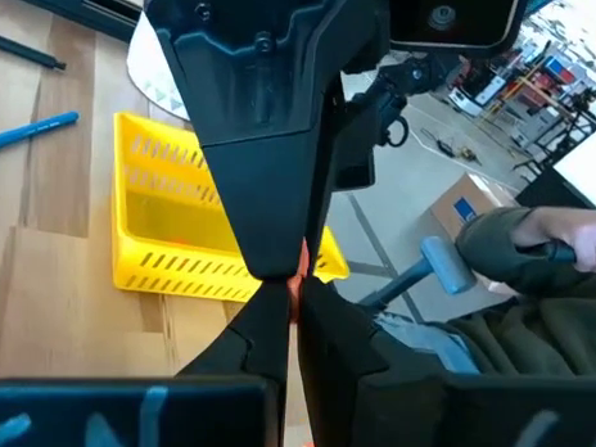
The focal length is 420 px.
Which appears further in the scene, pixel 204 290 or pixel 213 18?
pixel 204 290

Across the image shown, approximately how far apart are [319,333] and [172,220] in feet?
0.809

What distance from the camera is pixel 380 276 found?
199.3cm

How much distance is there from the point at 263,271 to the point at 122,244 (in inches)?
4.53

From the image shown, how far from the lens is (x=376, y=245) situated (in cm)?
217.8

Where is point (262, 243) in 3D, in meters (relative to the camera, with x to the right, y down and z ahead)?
(-0.010, 0.006, 0.115)

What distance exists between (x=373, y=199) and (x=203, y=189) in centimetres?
229.2

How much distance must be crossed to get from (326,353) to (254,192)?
0.185 ft

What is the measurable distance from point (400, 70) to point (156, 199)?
0.449 metres

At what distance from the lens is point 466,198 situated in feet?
9.314

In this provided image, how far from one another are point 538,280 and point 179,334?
66.5 centimetres

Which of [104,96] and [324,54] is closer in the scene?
[324,54]

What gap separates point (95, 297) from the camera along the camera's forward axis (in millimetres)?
225

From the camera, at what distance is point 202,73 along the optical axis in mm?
117

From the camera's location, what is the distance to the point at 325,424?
74 millimetres

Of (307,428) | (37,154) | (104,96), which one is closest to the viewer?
(307,428)

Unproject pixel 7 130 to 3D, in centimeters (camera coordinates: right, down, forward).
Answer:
(-20.2, -6.5, 26.9)

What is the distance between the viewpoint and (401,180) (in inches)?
120.57

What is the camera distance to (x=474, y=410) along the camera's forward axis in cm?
3.7

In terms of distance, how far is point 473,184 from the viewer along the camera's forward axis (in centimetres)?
284.6

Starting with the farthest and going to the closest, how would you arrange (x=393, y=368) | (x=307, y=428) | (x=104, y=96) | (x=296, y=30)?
1. (x=104, y=96)
2. (x=307, y=428)
3. (x=296, y=30)
4. (x=393, y=368)

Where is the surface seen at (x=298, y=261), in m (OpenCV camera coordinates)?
(0.000, 0.010, 0.114)

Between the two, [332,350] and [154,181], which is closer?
[332,350]
